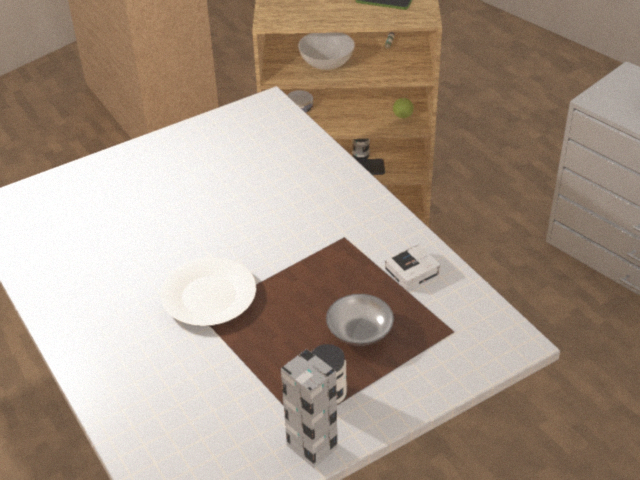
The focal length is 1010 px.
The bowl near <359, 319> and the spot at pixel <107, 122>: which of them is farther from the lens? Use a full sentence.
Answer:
Out of the bowl near <359, 319> and the spot at pixel <107, 122>, the one further from the camera is the spot at pixel <107, 122>.
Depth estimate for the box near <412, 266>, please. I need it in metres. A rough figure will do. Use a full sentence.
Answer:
The camera depth at the box near <412, 266> is 2.1 m.
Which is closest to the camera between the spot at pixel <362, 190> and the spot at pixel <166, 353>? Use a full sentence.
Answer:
Of the spot at pixel <362, 190> and the spot at pixel <166, 353>, the camera is closer to the spot at pixel <166, 353>.
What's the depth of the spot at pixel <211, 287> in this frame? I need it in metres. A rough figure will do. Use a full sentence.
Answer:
The photo places the spot at pixel <211, 287> at a depth of 2.1 m.
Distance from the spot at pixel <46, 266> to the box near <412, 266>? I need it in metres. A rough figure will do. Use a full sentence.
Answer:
The distance separating the box near <412, 266> and the spot at pixel <46, 266> is roughly 0.8 m.
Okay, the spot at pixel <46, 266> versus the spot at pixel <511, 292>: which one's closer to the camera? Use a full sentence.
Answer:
Looking at the spot at pixel <46, 266> and the spot at pixel <511, 292>, the camera sits closer to the spot at pixel <46, 266>.
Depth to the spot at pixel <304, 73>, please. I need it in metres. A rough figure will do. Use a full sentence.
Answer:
The camera's distance to the spot at pixel <304, 73> comes out to 2.9 m.
